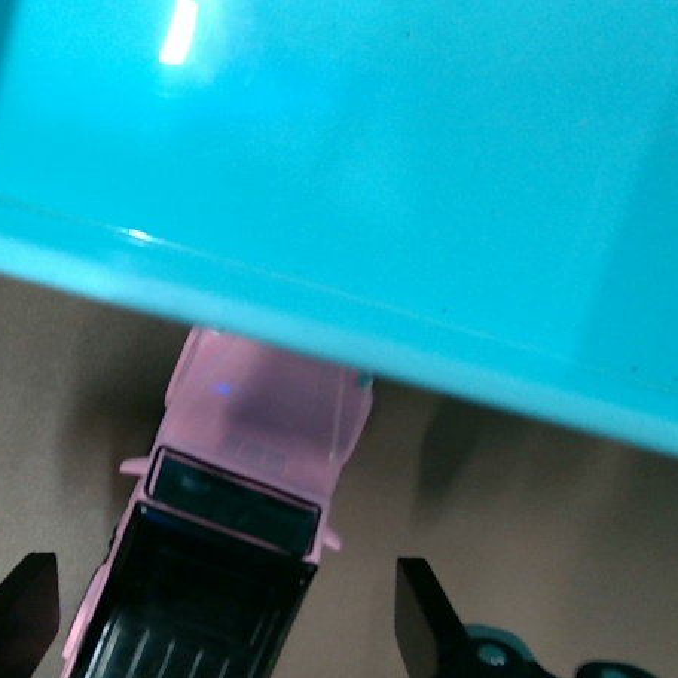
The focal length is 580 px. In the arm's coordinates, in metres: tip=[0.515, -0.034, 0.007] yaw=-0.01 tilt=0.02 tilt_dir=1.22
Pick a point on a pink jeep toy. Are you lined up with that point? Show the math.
Pink jeep toy: pixel (182, 625)
Going straight down, the gripper lands at: (231, 568)
Offset right in the image ≈ -0.009 m
Offset up in the image ≈ 0.004 m
Image right, in the arm's axes = (cos(yaw), sin(yaw)) = (cos(-0.01), sin(-0.01)) = (1.000, -0.010)
Image up, in the arm's axes = (-sin(yaw), cos(yaw)) = (0.010, 1.000)
Move = offset right * image right + offset up * image up = -0.009 * (1.000, -0.010) + 0.004 * (0.010, 1.000) = (-0.009, 0.004) m
Goal = tip + move = (0.515, -0.034) + (-0.009, 0.004) = (0.506, -0.030) m
Length of the move = sqrt((-0.009)^2 + 0.004^2) = 0.010 m
Lined up (within 0.02 m)? 0.010 < 0.02, so yes
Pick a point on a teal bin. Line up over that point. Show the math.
Teal bin: pixel (472, 199)
Going straight down, the gripper lands at: (231, 568)
Offset right in the image ≈ 0.072 m
Offset up in the image ≈ 0.105 m
Image right, in the arm's axes = (cos(yaw), sin(yaw)) = (cos(-0.01), sin(-0.01)) = (1.000, -0.010)
Image up, in the arm's axes = (-sin(yaw), cos(yaw)) = (0.010, 1.000)
Move = offset right * image right + offset up * image up = 0.072 * (1.000, -0.010) + 0.105 * (0.010, 1.000) = (0.073, 0.104) m
Goal = tip + move = (0.515, -0.034) + (0.073, 0.104) = (0.588, 0.070) m
Length of the move = sqrt(0.073^2 + 0.104^2) = 0.127 m
Lined up before the move (within 0.02 m)? 0.127 >= 0.02, so no
